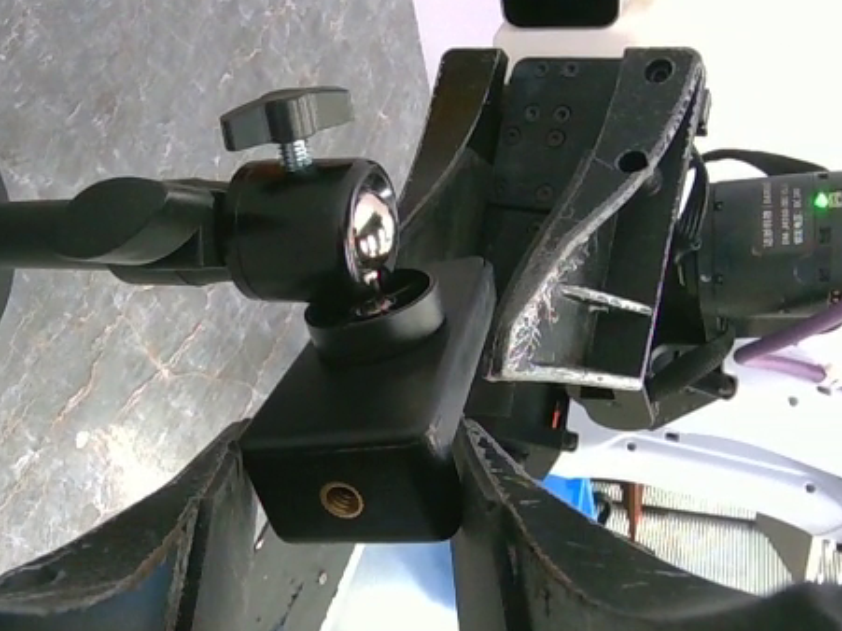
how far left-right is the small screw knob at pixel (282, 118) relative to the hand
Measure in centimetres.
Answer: 1.2 cm to the left
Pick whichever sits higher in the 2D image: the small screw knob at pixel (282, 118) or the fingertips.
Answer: the small screw knob at pixel (282, 118)
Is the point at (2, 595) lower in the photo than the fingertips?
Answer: yes
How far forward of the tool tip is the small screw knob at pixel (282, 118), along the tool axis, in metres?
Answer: 0.033 m
